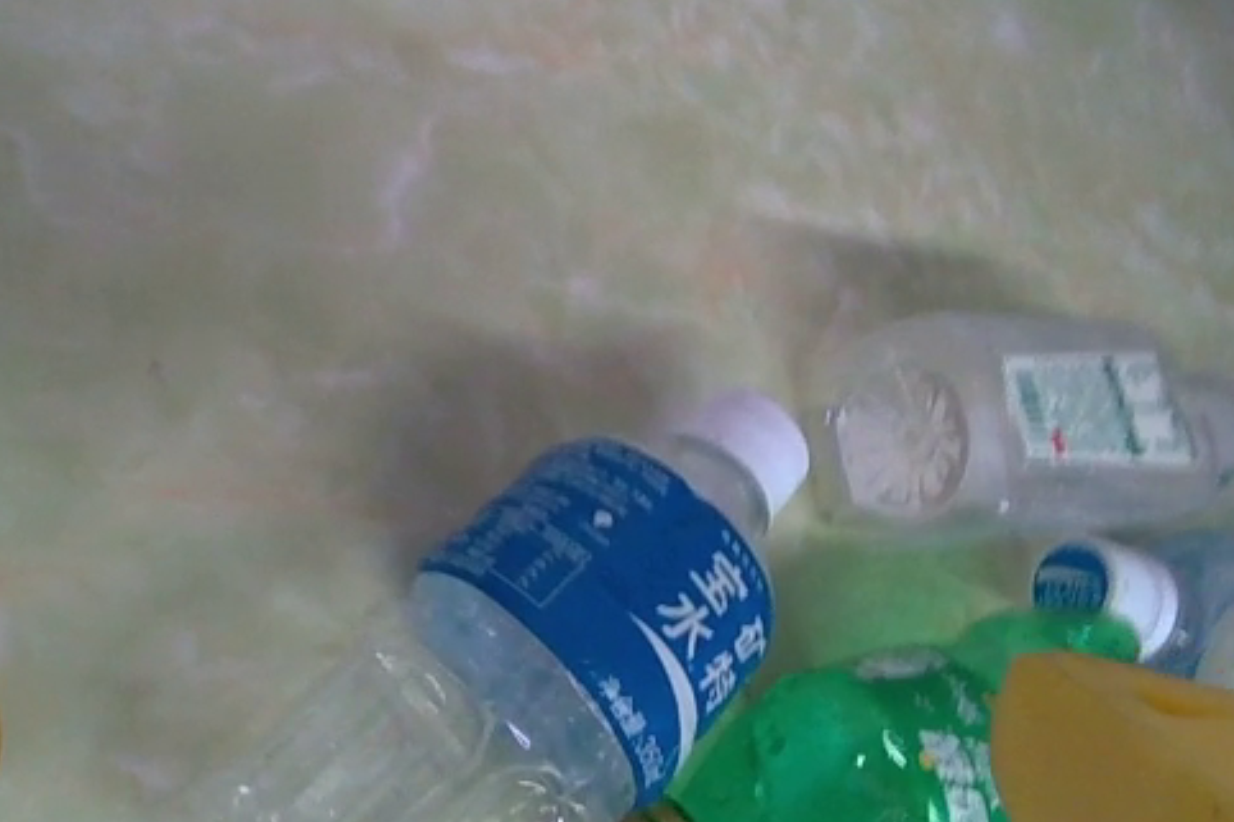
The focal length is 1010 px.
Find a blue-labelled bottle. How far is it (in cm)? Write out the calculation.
Position in the image: (618, 556)
Edges: (408, 597), (618, 818)
Size in pixels = sqrt((618 - 408)**2 + (818 - 597)**2) = 305 px
True size ~ 5.8 cm
Depth = focal length * true size / size in pixels = 1010 * 5.8 / 305 = 19.2 cm
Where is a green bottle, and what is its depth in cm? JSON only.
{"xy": [841, 810], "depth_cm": 20.5}
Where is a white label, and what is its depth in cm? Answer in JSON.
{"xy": [1089, 408], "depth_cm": 25.4}
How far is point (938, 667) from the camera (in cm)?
22.8
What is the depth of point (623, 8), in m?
0.31
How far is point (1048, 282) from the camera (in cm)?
36.0
